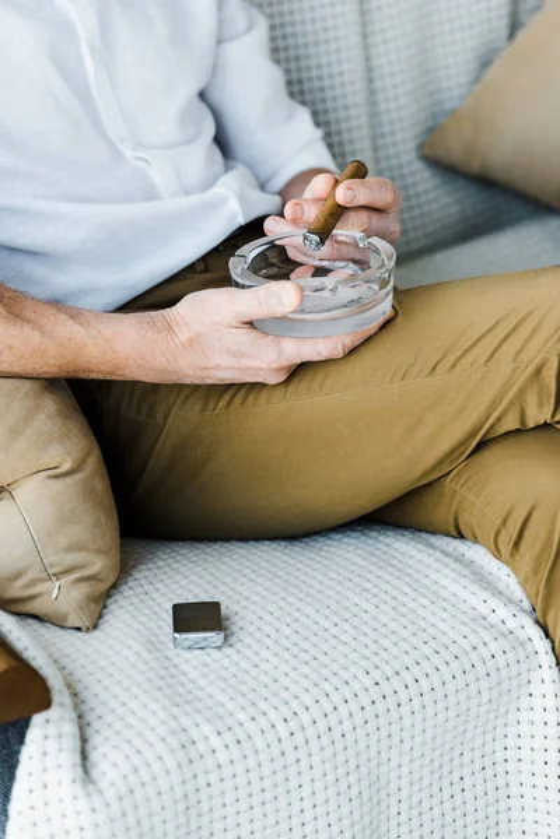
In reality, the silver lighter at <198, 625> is 0.04 metres wide.
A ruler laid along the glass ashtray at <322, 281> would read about 0.15 metres.
